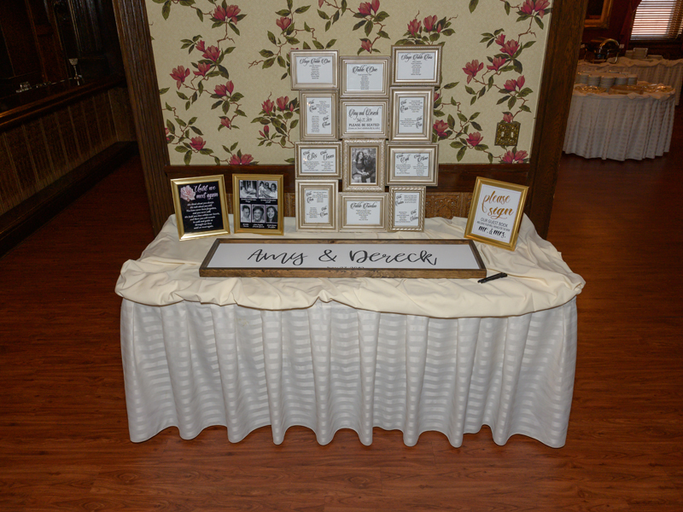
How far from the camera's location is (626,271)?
2.94m

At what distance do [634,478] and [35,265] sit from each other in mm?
3235

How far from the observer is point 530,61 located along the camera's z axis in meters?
1.69

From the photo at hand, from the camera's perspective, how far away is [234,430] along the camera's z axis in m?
1.71

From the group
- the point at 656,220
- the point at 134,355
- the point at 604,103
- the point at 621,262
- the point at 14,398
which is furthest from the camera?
the point at 604,103

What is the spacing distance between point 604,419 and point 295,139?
5.13 feet

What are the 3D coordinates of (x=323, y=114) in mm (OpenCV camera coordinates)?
(-59, -473, 1661)

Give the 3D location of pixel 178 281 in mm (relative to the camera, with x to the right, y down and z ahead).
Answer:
(-494, 76, 1498)

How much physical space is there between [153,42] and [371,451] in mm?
1587

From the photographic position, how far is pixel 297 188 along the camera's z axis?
69.1 inches

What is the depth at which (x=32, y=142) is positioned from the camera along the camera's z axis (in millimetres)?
3689

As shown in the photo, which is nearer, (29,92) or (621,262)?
(621,262)

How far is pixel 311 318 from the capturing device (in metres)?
1.51

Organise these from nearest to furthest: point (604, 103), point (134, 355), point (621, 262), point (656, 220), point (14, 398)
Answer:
1. point (134, 355)
2. point (14, 398)
3. point (621, 262)
4. point (656, 220)
5. point (604, 103)

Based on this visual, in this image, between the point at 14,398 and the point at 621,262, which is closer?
the point at 14,398

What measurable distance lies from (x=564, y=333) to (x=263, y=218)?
1.07 metres

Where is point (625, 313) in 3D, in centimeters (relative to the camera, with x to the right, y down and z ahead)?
(145, 29, 253)

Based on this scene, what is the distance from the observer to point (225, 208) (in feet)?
5.85

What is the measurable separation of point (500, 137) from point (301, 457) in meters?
1.35

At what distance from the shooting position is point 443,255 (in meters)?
1.62

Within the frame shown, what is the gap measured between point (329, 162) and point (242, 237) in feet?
1.34

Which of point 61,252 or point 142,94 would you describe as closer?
point 142,94

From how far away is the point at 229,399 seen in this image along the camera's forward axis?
1.64 m
